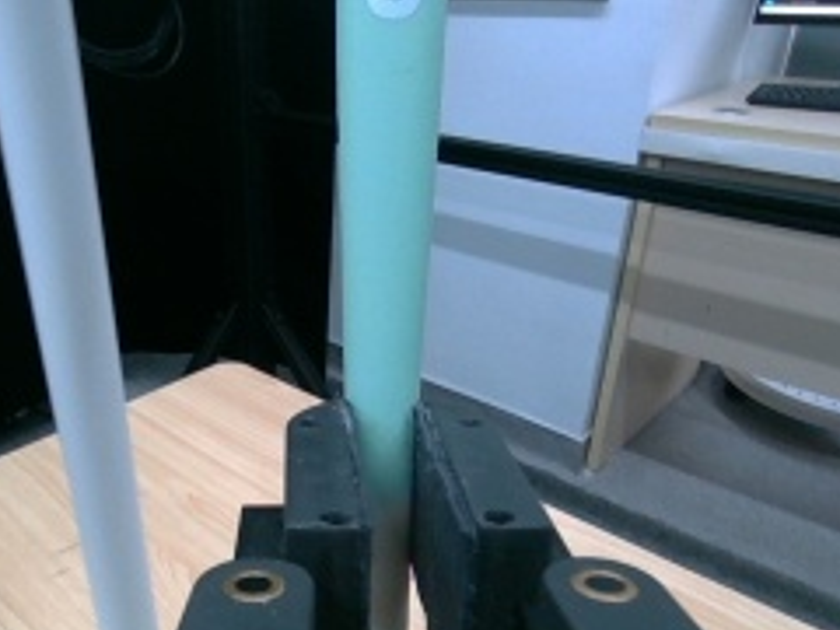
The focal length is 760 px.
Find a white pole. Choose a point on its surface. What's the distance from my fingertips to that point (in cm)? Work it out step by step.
Where the fingertips would meet: at (377, 460), depth ≈ 11.2 cm
White pole: at (47, 106), depth ≈ 16.0 cm
Forward = object depth - fingertip depth = 16.0 - 11.2 = 4.8 cm
Right of the fingertips ≈ -6.6 cm
Down from the fingertips ≈ -7.2 cm
Straight-line distance = sqrt(forward^2 + right^2 + down^2) = sqrt(4.8^2 + (-6.6)^2 + (-7.2)^2) = 10.9 cm
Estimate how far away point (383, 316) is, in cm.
9.1
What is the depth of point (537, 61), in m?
1.377
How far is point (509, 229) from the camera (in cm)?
153.4
